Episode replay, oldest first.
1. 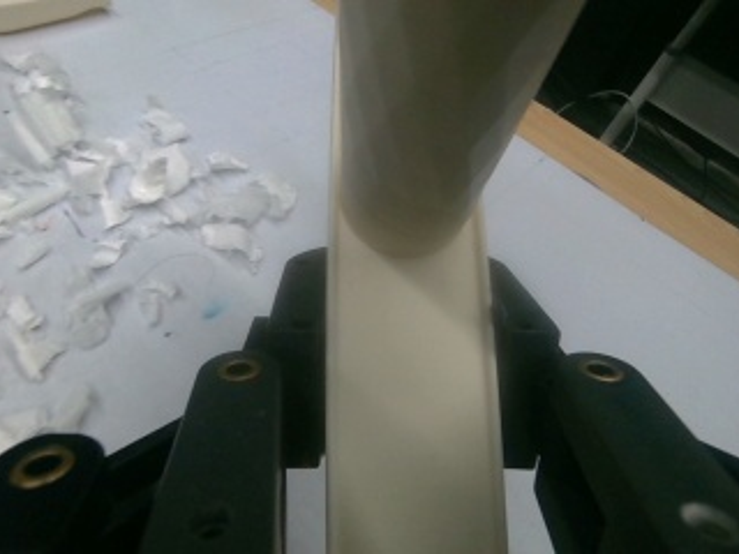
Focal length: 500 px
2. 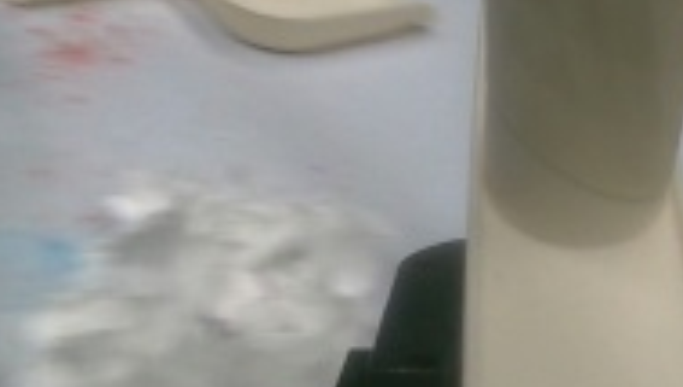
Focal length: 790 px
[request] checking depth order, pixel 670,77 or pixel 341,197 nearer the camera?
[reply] pixel 670,77
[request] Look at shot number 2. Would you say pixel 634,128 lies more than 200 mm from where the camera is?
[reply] no
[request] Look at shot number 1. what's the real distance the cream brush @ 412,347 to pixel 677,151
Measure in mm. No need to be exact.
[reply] 1745 mm
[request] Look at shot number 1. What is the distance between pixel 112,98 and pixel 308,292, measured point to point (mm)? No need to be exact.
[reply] 286 mm
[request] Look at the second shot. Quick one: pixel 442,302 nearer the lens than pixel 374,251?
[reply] yes
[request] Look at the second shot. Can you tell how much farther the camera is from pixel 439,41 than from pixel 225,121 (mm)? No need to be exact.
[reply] 71 mm
